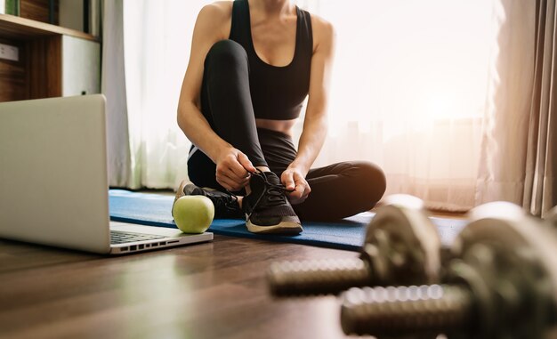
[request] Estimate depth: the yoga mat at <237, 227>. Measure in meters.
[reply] 1.710m.
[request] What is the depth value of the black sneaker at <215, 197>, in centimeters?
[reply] 188.1cm.
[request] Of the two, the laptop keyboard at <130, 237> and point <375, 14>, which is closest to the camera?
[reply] The laptop keyboard at <130, 237>.
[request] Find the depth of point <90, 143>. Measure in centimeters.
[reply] 129.7cm.
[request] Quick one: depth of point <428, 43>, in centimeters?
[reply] 245.4cm.
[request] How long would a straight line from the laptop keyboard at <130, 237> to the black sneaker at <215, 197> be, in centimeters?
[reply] 43.8cm.
